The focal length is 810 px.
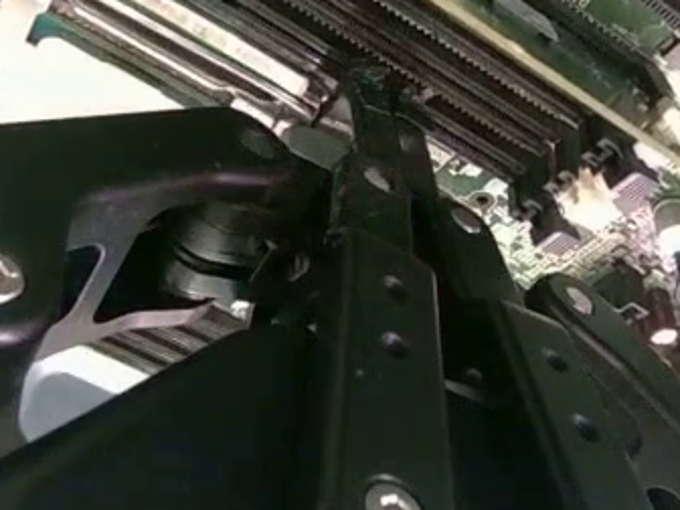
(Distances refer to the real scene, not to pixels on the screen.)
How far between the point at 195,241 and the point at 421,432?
0.151 feet

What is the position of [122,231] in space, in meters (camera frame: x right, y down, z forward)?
(-0.025, -0.003, 0.093)

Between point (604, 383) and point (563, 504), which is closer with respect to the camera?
point (563, 504)

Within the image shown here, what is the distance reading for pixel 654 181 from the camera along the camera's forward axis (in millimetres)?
146

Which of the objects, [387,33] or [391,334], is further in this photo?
[387,33]

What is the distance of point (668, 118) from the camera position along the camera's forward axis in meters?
0.135

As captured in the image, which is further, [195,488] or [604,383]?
[604,383]

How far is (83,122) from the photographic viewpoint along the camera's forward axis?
0.095 metres

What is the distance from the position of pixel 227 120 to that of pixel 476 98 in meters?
0.060

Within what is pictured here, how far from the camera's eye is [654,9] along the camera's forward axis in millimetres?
130

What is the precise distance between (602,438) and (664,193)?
0.102 meters

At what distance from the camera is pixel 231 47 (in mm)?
154

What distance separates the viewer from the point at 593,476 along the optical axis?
7.8 cm

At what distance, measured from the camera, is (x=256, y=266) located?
0.113 metres

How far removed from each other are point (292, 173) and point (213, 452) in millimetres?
53

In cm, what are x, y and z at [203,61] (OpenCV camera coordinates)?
(-2.7, -3.9, 15.7)

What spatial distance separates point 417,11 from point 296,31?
0.024 m

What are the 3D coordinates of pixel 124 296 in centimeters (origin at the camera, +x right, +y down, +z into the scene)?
(-2.7, 0.5, 10.2)

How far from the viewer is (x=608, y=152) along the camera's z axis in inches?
5.89

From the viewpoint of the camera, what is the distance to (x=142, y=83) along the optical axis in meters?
0.157

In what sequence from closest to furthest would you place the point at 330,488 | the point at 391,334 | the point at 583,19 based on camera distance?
the point at 330,488, the point at 391,334, the point at 583,19

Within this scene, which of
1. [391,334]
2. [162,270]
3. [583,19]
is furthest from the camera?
[583,19]
